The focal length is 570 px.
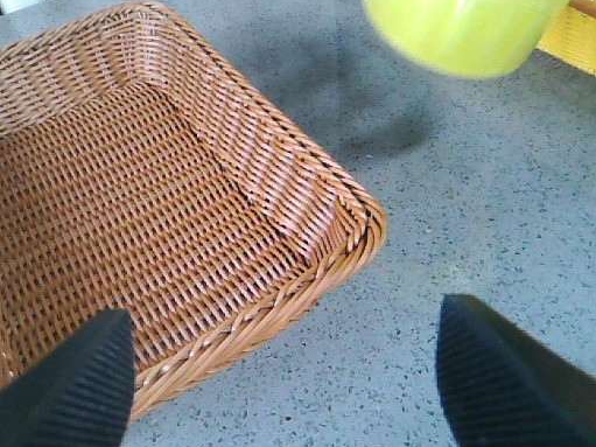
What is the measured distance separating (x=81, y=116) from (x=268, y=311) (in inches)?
10.71

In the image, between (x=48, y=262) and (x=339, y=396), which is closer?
(x=339, y=396)

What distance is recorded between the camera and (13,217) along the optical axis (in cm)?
38.9

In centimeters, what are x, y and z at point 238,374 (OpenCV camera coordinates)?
(-3.2, 8.1, 31.6)

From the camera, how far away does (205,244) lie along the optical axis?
36.0 cm

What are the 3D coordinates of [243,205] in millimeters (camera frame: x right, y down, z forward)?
(-36, -12, 378)

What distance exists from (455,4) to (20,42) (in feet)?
1.118

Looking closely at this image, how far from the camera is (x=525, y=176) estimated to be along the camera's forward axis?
15.09 inches

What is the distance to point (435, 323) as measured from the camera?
1.061ft

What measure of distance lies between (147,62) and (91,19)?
5.2cm

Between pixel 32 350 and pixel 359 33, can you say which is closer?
pixel 32 350

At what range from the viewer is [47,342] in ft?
1.077

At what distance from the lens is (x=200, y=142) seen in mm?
423

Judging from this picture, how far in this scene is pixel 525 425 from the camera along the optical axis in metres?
0.084

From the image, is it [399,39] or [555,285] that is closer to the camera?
[399,39]

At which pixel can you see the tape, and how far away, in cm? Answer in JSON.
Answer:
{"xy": [469, 2], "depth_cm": 23.7}

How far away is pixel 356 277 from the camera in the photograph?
13.67 inches

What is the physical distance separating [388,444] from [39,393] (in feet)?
0.768
